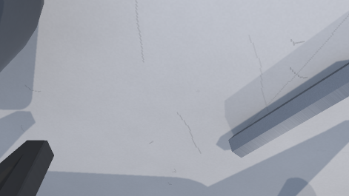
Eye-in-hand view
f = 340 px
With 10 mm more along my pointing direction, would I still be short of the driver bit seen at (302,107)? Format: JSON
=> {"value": true}
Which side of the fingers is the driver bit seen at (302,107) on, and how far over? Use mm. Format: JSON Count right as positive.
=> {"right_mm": 17}
